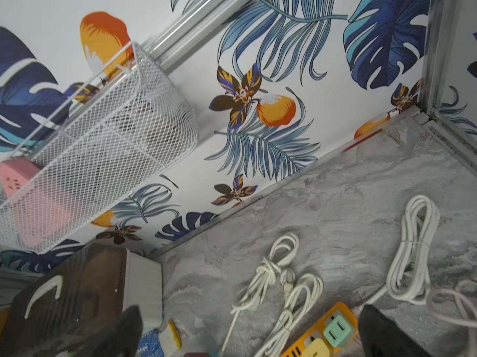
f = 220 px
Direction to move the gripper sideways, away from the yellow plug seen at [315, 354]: left.
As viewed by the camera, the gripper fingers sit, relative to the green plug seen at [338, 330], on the left.
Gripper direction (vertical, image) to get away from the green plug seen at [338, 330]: up.
